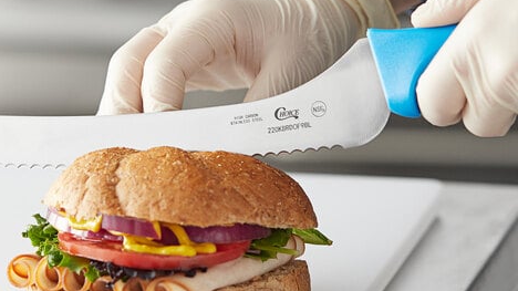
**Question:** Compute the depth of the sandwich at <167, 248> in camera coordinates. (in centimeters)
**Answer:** about 87.2 cm

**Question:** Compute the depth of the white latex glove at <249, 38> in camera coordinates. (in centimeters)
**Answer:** about 103.3 cm

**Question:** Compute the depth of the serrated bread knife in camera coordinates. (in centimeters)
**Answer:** about 94.0 cm

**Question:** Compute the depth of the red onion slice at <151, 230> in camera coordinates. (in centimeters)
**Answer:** about 87.1 cm

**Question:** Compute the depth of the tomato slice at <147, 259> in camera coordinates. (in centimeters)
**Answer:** about 87.3 cm

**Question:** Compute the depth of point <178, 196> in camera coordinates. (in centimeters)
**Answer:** about 86.8 cm

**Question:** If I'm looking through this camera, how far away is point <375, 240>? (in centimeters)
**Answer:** about 101.9 cm

